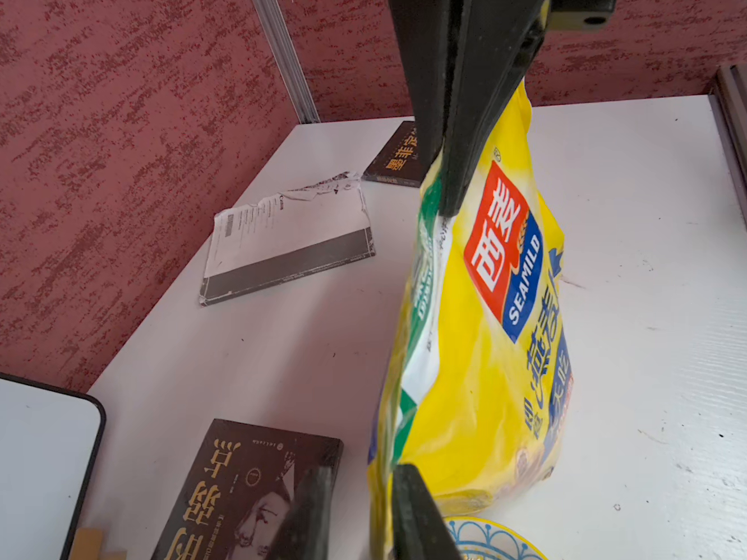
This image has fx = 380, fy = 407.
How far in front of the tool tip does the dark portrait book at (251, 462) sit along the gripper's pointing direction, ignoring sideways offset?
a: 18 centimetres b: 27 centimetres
a
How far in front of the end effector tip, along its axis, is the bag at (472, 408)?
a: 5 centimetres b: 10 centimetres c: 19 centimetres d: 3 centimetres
a
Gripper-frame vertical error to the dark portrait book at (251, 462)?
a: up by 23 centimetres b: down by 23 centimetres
b
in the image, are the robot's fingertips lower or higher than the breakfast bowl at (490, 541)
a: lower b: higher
b
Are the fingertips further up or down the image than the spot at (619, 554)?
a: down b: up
b
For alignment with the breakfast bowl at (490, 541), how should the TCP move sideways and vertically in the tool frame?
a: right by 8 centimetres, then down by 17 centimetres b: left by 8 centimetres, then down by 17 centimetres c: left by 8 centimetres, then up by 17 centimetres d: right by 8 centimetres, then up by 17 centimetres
a
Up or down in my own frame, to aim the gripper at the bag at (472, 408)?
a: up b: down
b
